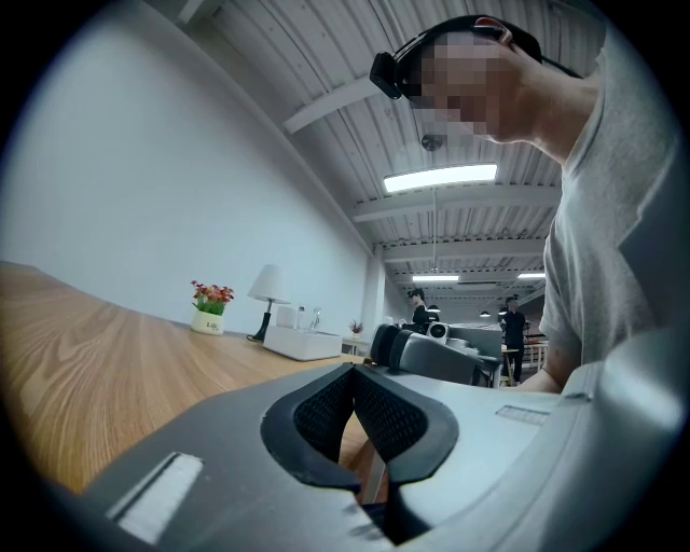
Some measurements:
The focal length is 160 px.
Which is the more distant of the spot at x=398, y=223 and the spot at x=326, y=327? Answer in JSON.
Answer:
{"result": "spot at x=398, y=223"}
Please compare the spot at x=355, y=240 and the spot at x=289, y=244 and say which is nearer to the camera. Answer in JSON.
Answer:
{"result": "spot at x=289, y=244"}
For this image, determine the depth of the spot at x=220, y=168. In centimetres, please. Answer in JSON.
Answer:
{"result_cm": 93}
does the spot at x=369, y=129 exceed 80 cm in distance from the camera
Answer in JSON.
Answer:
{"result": true}
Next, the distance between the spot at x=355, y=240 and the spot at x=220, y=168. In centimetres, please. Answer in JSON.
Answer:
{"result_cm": 230}
